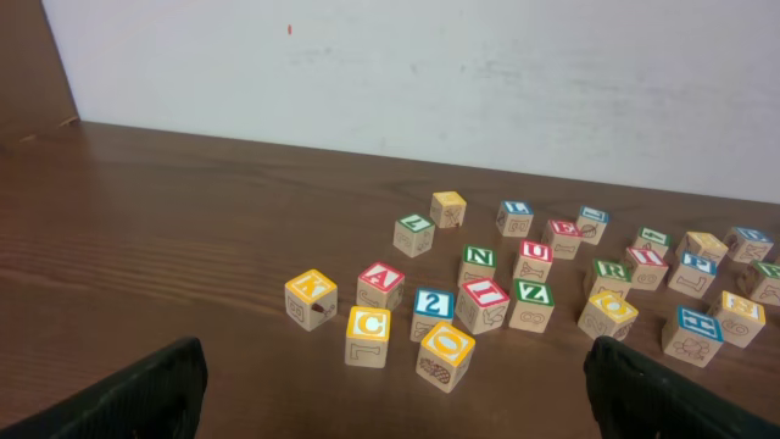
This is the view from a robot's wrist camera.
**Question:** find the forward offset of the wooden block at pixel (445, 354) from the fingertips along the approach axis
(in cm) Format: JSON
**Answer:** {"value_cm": 12.8}

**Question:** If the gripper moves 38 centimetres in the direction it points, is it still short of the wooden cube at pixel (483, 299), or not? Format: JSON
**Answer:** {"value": false}

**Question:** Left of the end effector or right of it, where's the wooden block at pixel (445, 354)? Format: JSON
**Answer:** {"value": "right"}

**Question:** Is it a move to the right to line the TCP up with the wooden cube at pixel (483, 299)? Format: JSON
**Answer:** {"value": true}

